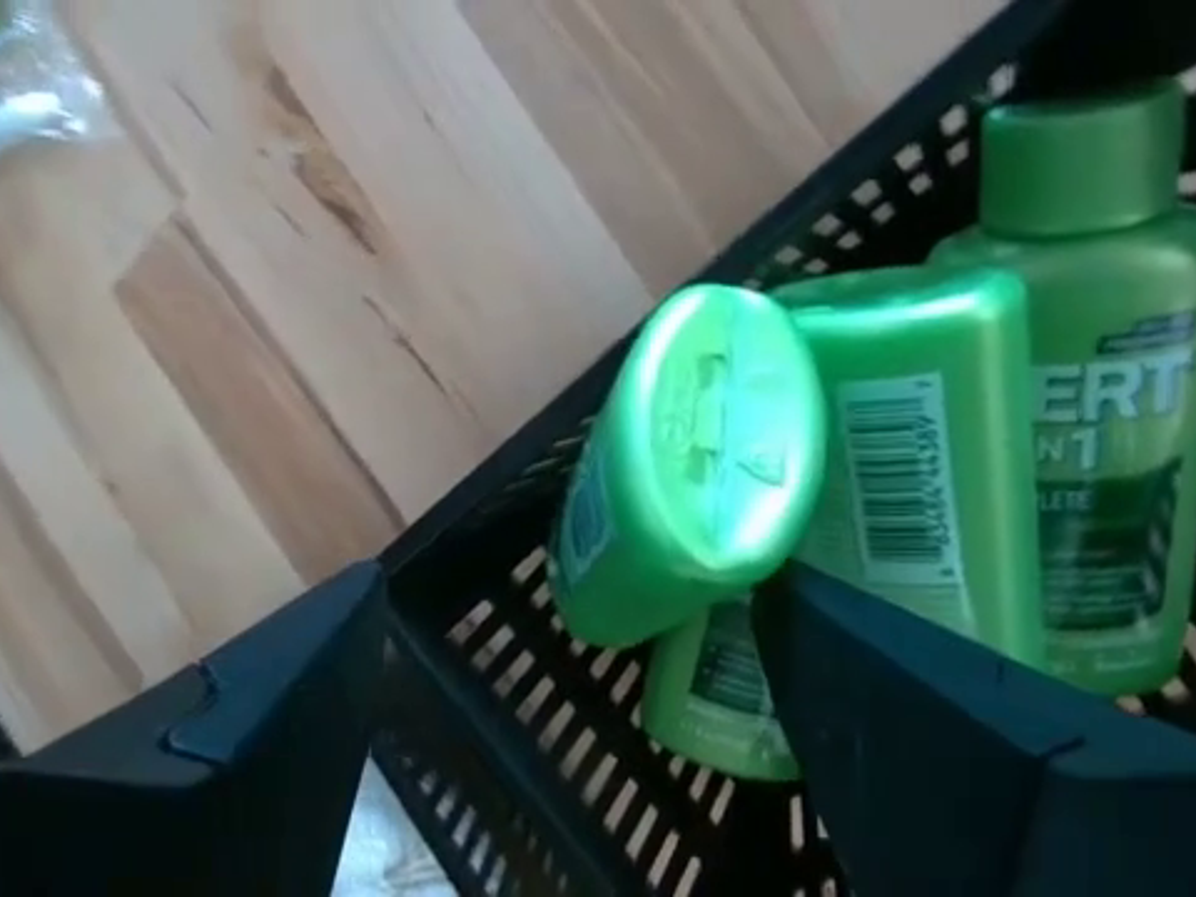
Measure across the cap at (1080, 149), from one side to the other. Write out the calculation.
Physical span ≈ 1.6 cm
Opposite edges: (1072, 100), (1094, 230)
Span in the image = √((1094 - 1072)² + (230 - 100)²) = 132 px
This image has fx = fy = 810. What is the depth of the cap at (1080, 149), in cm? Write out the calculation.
Depth = focal length × physical span / span in the image = 810 × 1.6 / 132 = 9.8 cm
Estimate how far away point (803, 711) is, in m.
0.091
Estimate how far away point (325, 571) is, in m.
0.227
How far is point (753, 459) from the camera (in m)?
0.080
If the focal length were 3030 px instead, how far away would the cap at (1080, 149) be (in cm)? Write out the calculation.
Depth = focal length × physical span / span in the image = 3030 × 1.6 / 132 = 36.7 cm
